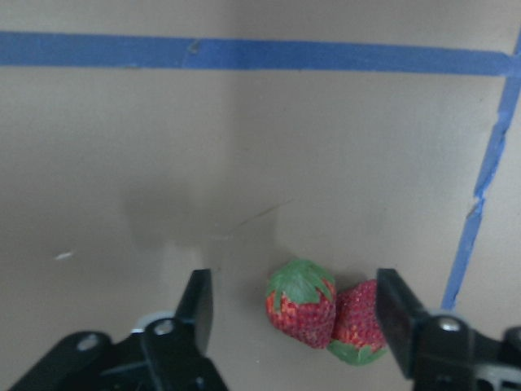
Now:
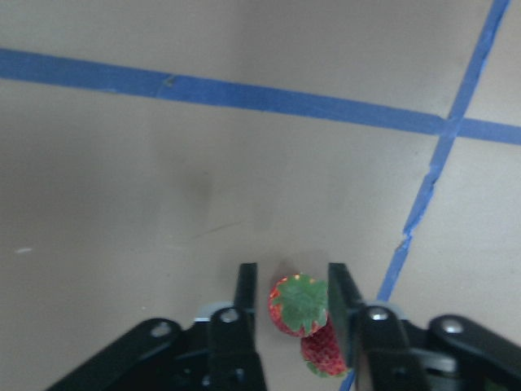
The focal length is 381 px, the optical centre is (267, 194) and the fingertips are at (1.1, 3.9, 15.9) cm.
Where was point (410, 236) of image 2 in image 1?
[483, 199]
